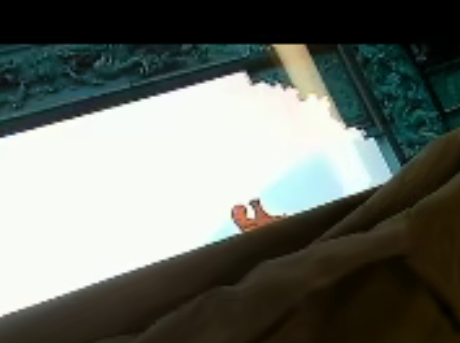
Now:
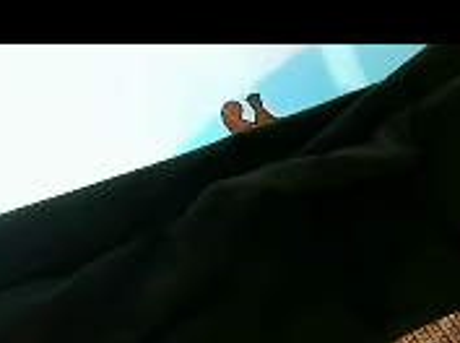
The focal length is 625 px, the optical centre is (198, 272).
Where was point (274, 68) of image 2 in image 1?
[296, 172]
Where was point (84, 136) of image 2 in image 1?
[147, 224]
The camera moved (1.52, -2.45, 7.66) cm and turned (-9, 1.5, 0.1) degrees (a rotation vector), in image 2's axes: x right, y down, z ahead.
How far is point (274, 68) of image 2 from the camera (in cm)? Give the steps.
Match in image 1: (296, 172)
Lens distortion: small
With the camera's turn undone = (296, 172) rotated by (9, -1.5, -0.1) degrees = (282, 68)
Parallax in x = 282 - 274 = 8 px, too small to triangulate
Estimated depth ~ 37.0 cm
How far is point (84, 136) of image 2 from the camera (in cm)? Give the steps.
Match in image 1: (147, 224)
Lens distortion: small
With the camera's turn undone = (147, 224) rotated by (9, -1.5, -0.1) degrees = (129, 123)
Parallax in x = 129 - 84 = 45 px
Pixels from centre = 129 - 198 = -69 px
Depth = (focal length * move right - pixels from centre * move ahead) / parallax = (625 * 1.52 - (-69) * 7.66) / 45 = (950 - (-528.54)) / 45 = 1478.54 / 45 = 32.9 cm
